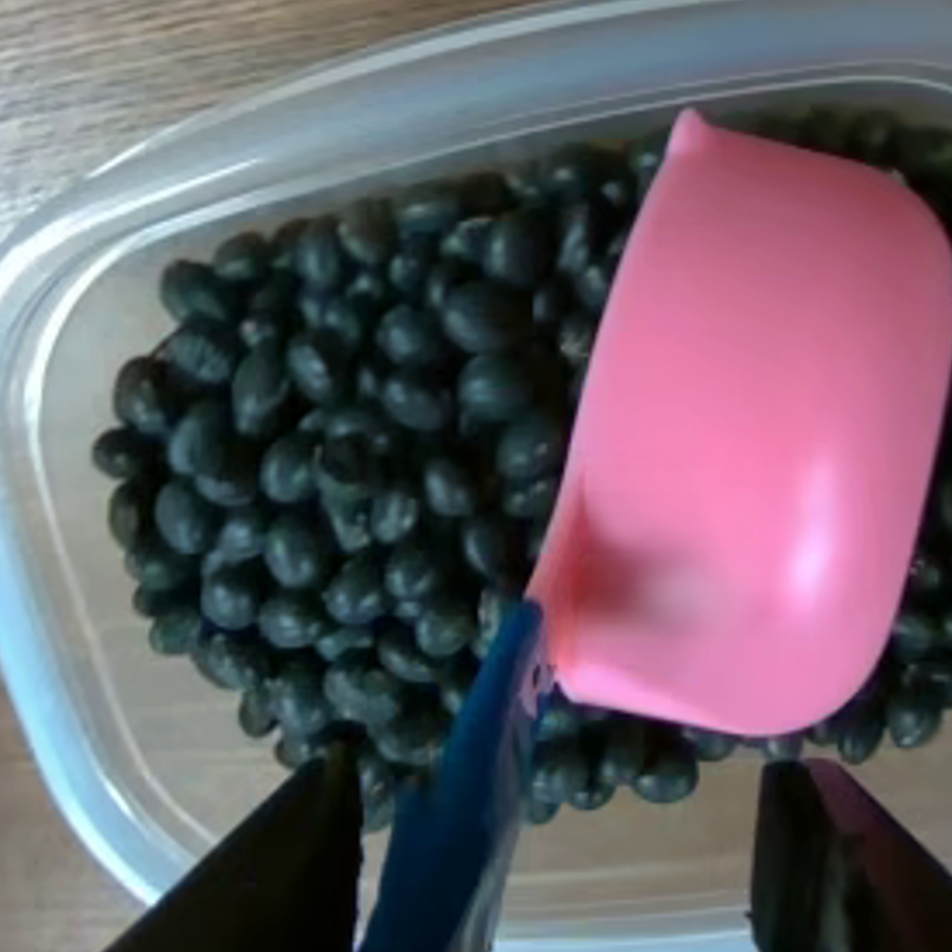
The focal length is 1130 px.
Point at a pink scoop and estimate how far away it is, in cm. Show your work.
Location: (721, 562)
Edge pixels: (680, 719), (830, 161)
Size in pixels = √((830 - 680)² + (719 - 161)²) = 578 px
Actual size ≈ 6.4 cm
Distance = focal length · actual size / size in pixels = 1130 · 6.4 / 578 = 12.5 cm
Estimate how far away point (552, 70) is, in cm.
12.4
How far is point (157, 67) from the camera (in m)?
0.205
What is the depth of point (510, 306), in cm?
14.8
